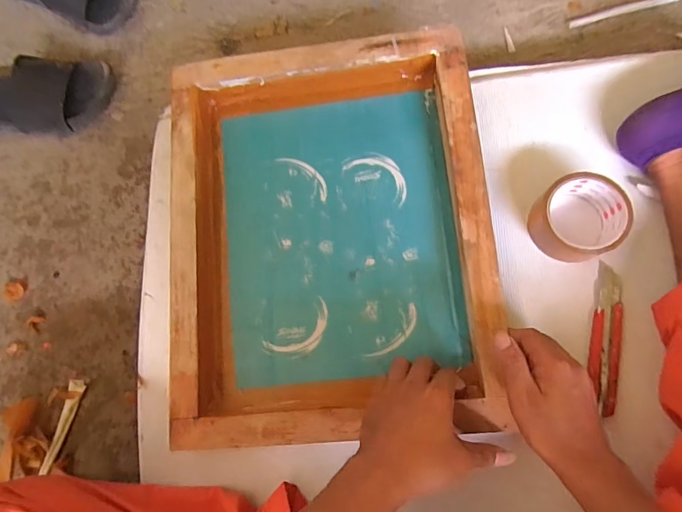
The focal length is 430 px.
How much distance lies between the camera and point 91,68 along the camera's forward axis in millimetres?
632

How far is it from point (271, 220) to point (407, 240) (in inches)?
6.74

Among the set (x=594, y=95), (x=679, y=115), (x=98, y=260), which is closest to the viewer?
(x=679, y=115)

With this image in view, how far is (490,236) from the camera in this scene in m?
0.472

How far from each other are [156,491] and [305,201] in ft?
1.195

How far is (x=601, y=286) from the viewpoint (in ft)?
1.584

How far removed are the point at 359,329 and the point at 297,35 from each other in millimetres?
459

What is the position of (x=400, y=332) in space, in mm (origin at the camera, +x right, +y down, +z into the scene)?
(70, 89, 502)

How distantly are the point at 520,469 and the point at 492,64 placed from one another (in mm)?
540

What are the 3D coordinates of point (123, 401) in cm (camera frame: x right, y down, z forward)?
(-29.2, 19.6, 57.5)

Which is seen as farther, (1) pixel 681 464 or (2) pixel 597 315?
(2) pixel 597 315

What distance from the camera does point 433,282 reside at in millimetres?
506

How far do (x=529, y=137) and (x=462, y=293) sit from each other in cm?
21.0

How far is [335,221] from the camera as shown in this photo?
1.743 feet

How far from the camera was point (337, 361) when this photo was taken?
501 mm

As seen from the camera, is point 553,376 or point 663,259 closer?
point 553,376

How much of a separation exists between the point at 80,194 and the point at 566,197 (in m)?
0.671

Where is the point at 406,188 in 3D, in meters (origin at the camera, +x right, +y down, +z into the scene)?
(0.081, -0.084, 0.530)

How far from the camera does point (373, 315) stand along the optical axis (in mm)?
509

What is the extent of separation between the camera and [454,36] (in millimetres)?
513

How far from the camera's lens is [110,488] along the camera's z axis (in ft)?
1.451

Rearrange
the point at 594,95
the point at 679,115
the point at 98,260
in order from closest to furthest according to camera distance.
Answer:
the point at 679,115, the point at 594,95, the point at 98,260

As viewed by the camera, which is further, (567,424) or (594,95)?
(594,95)
